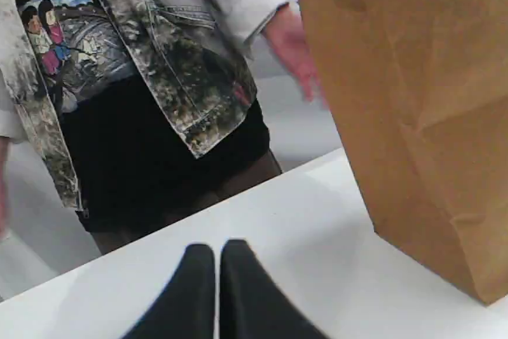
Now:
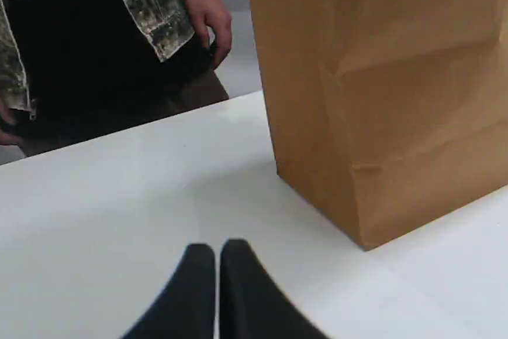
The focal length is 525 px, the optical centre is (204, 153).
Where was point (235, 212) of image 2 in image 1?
[337, 278]
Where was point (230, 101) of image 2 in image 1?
[314, 163]
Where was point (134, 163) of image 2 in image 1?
[227, 238]
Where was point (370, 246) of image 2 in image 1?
[490, 300]
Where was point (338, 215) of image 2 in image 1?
[447, 270]
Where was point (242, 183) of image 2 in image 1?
[339, 247]
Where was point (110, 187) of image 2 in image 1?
hidden
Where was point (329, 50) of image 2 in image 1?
[405, 106]
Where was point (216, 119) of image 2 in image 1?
[300, 183]
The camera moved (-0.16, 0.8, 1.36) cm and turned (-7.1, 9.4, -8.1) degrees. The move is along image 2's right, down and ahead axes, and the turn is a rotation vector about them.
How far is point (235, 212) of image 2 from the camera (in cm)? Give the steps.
In image 1: (337, 278)
Lens distortion: small
With the camera's turn undone = (337, 278) rotated by (7.1, -9.4, 8.1) degrees = (233, 219)
Disparity in y = 219 − 212 = 7 px, too small to triangulate
Depth ≈ 47.9 cm
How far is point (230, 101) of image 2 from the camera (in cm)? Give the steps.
In image 1: (314, 163)
Lens distortion: small
With the camera's turn undone = (314, 163) rotated by (7.1, -9.4, 8.1) degrees = (229, 107)
Disparity in y = 107 − 101 = 6 px, too small to triangulate
Depth ≈ 69.7 cm
